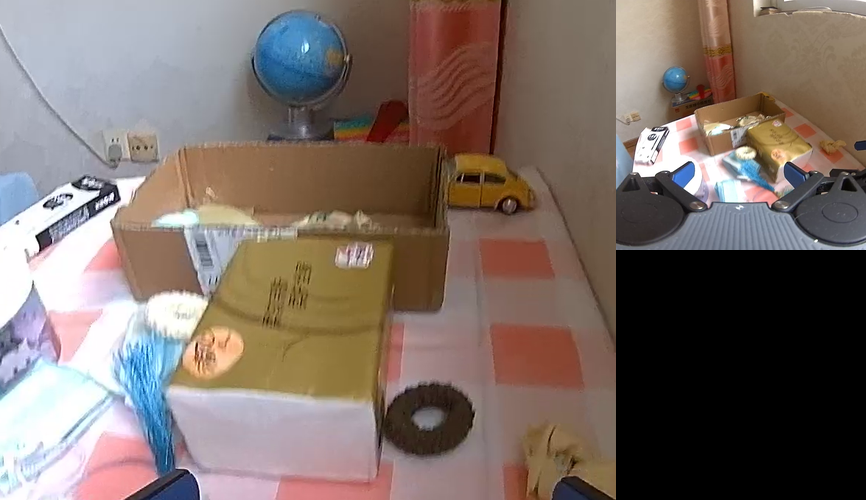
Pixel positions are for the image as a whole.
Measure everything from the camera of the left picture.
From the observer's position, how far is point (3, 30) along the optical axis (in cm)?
132.4

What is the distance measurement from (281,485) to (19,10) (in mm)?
1553

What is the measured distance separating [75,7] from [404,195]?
1262 mm

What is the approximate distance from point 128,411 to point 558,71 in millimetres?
491

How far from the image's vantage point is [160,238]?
35.8 centimetres

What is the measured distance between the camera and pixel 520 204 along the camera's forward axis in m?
0.47

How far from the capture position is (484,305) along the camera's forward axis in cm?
35.6

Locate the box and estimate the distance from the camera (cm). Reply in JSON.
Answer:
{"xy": [280, 200], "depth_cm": 47.1}

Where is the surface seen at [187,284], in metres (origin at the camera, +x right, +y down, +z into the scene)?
(-0.084, 0.022, 0.375)

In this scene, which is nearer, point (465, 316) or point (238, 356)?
point (238, 356)

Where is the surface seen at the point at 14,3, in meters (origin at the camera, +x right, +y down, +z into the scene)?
(-0.838, -0.727, 1.282)

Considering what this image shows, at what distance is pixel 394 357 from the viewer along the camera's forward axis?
0.32 metres

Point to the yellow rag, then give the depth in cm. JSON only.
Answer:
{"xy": [559, 457], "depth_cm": 21.7}

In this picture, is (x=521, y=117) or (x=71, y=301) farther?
(x=521, y=117)

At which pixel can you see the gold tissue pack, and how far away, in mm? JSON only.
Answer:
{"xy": [286, 347], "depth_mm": 247}

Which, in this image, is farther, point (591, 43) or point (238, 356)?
point (591, 43)

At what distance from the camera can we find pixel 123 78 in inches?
54.15

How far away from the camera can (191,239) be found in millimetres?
353

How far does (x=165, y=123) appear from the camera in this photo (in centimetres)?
143.1

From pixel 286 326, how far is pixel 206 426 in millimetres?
59
